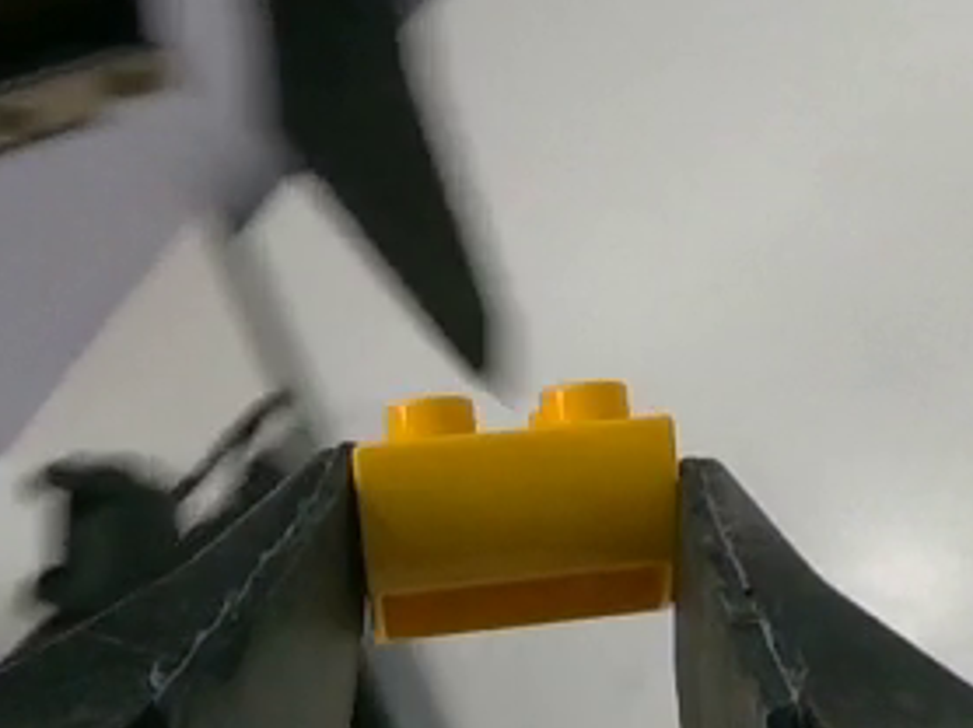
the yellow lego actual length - 3.1 cm.
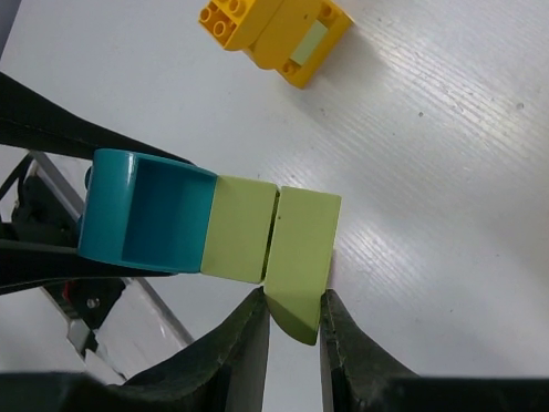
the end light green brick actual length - 4.3 cm.
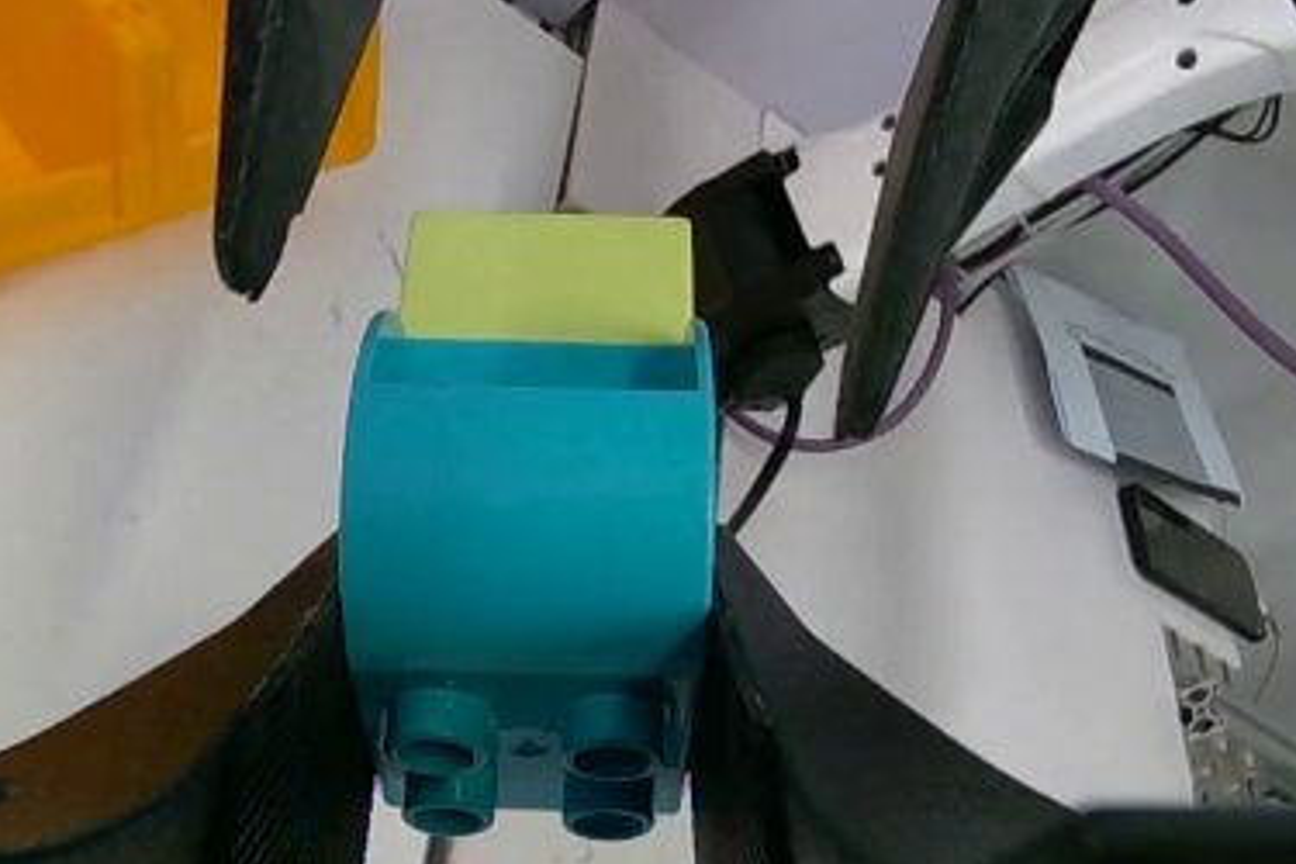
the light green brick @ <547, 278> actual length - 3.1 cm.
